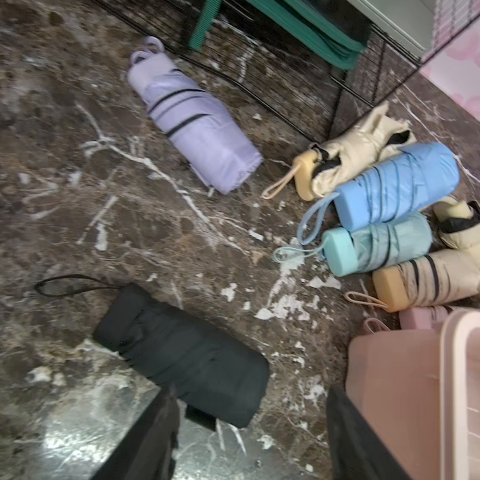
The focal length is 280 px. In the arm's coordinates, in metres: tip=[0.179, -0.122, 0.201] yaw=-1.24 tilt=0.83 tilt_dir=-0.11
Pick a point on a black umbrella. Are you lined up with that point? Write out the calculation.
Black umbrella: pixel (184, 352)
Where the gripper would land if it went straight down: (171, 353)
Error right in the picture ≈ 0.011 m
Error up in the picture ≈ 0.001 m
Picture right, in the arm's axes = (cos(yaw), sin(yaw)) = (cos(-1.24), sin(-1.24)) = (0.325, -0.946)
Picture up, in the arm's axes = (-sin(yaw), cos(yaw)) = (0.946, 0.325)
Move = error right × picture right + error up × picture up = 0.011 × (0.325, -0.946) + 0.001 × (0.946, 0.325) = (0.005, -0.010) m
New position = tip + move = (0.179, -0.122) + (0.005, -0.010) = (0.184, -0.132) m
Distance to move = √(0.005² + (-0.010)²) = 0.011 m
Lined up (within 0.02 m)? 0.011 < 0.02, so yes
